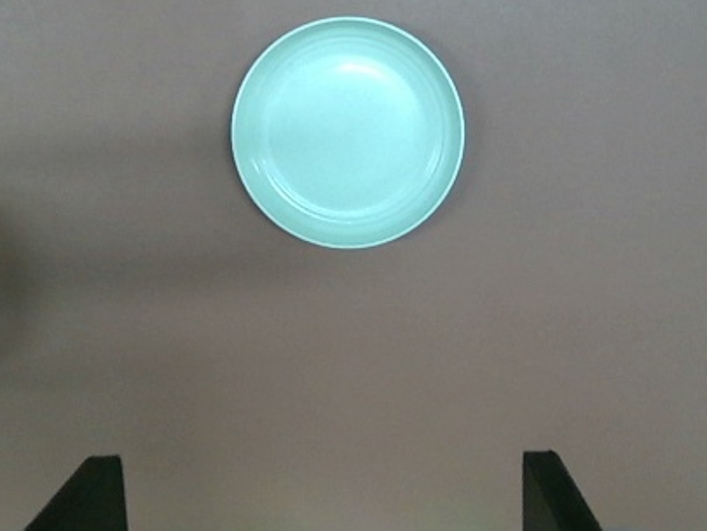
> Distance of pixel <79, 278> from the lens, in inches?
Approx. 24.9 inches.
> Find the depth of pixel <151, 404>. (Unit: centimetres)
Approx. 67.5 centimetres.
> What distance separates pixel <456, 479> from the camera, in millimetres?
Approx. 704 millimetres.
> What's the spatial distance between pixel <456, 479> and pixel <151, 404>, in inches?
Approx. 12.5 inches.
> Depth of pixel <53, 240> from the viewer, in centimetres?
Approx. 62.2 centimetres.
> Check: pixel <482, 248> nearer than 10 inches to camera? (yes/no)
No.
